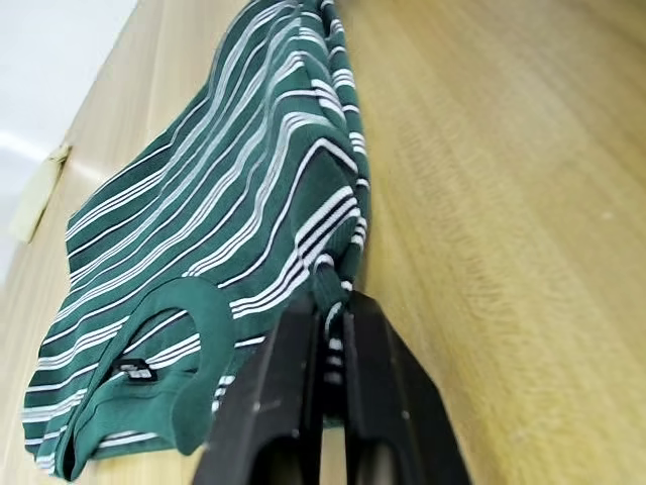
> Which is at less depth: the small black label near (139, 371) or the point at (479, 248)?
Should be the point at (479, 248).
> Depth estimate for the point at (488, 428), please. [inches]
Estimated at 3.3 inches.
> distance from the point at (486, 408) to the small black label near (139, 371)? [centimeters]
approx 15.4 centimeters
